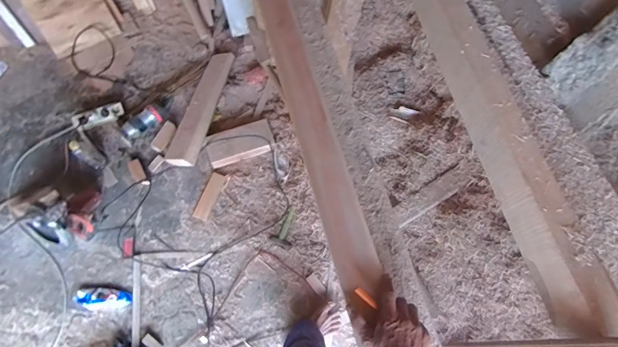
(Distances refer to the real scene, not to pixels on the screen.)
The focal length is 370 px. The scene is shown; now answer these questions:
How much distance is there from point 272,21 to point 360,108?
0.611m

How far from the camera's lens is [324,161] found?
2.461 ft

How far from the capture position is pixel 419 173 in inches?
50.02

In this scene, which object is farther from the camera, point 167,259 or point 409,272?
point 167,259

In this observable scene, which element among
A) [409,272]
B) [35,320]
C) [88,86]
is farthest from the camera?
[88,86]

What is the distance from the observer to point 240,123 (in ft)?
5.133

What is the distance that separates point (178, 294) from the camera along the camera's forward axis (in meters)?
1.341

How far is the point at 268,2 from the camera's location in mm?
906

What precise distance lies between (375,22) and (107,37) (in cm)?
120.2

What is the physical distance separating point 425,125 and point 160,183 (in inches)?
40.68

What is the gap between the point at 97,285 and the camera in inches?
52.58

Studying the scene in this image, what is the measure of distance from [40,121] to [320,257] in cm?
129.3

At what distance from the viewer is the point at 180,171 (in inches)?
58.75

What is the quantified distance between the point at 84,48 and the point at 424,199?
1587mm

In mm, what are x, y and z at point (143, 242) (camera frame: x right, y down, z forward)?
(-617, 257, 1387)

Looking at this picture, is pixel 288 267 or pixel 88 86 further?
pixel 88 86

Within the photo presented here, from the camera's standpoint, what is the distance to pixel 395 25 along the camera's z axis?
1480 mm

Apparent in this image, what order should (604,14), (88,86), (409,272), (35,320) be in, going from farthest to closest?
(88,86) → (35,320) → (604,14) → (409,272)

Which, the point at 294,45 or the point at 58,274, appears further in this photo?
the point at 58,274

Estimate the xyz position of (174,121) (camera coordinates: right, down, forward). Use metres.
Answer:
(-0.583, -0.227, 1.610)

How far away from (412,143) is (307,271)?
60.4 centimetres

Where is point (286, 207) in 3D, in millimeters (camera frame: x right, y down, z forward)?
(-85, 132, 1428)

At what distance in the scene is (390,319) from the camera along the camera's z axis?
0.596 metres
